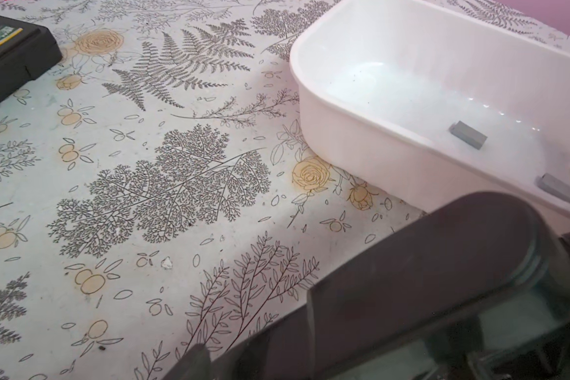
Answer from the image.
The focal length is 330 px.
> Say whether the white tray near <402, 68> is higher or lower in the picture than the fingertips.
Higher.
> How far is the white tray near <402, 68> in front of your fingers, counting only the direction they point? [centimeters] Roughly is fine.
Approx. 26 centimeters.
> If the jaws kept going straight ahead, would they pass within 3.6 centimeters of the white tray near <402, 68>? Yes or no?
No.
